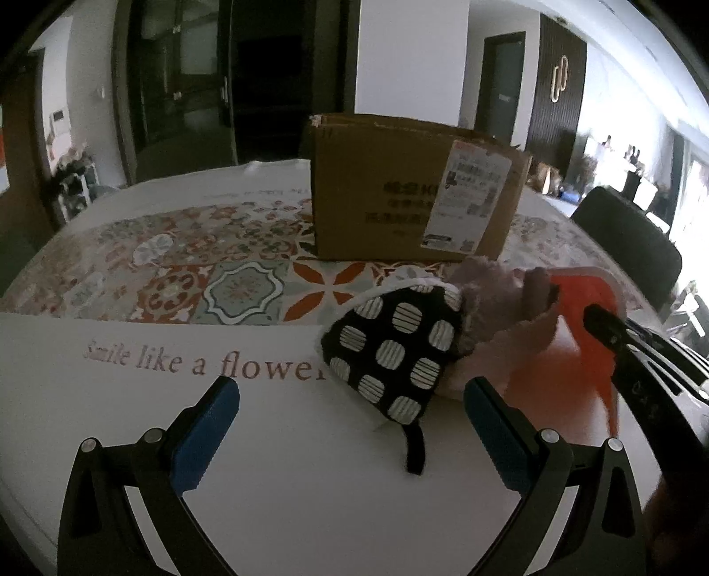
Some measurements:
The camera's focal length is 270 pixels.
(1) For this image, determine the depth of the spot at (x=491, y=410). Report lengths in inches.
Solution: approximately 3.2in
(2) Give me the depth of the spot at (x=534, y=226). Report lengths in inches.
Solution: approximately 17.4in
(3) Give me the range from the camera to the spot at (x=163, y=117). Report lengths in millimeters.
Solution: approximately 1137mm
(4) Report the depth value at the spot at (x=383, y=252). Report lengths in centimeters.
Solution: approximately 30.2cm
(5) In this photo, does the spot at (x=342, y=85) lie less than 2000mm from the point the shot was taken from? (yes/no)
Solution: yes
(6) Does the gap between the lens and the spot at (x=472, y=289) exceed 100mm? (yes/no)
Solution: yes
